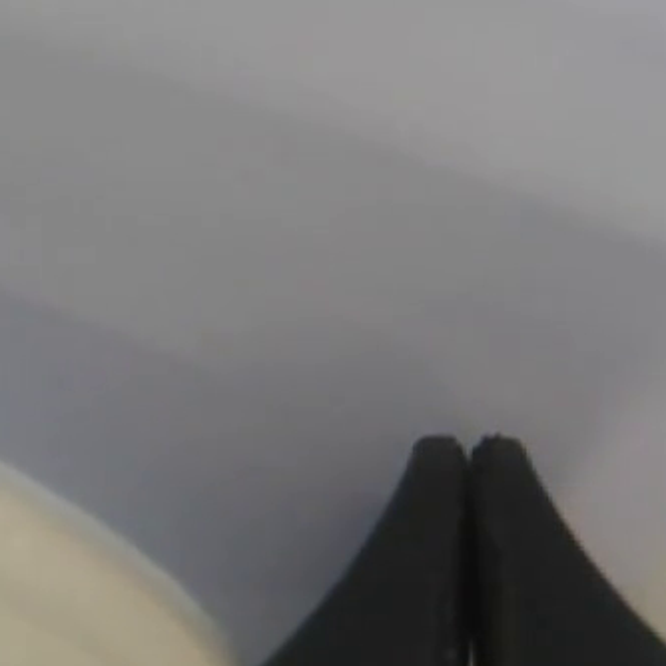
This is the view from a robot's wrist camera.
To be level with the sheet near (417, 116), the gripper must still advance 4 cm.
